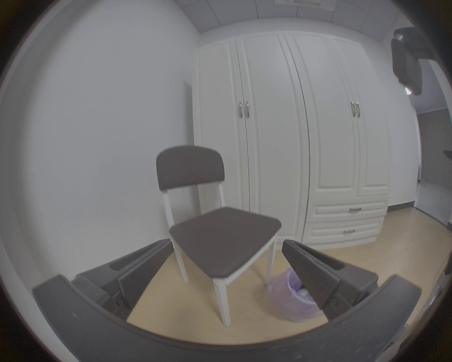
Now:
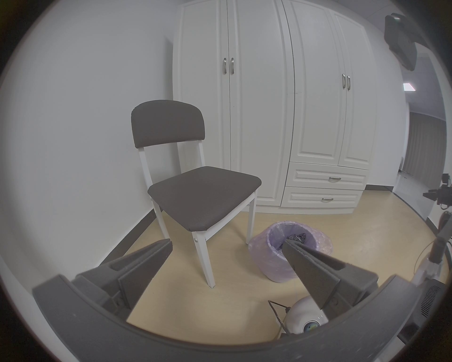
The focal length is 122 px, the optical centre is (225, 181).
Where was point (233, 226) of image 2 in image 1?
[252, 266]
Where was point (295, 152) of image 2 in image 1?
[313, 188]
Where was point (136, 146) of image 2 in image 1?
[160, 189]
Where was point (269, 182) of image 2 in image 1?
[289, 220]
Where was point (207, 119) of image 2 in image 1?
[226, 161]
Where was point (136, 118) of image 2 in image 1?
[161, 164]
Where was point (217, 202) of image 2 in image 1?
[237, 248]
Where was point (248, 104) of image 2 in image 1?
[264, 145]
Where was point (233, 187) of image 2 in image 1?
[253, 232]
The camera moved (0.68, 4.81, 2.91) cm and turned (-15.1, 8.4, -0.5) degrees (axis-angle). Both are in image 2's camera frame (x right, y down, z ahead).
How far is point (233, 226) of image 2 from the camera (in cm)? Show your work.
Same point in image 1: (252, 266)
Lens distortion: too large to triangulate
Estimated depth: about 84.9 cm
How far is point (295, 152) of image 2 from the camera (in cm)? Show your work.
Same point in image 1: (313, 188)
Lens distortion: too large to triangulate
Estimated depth: about 72.7 cm
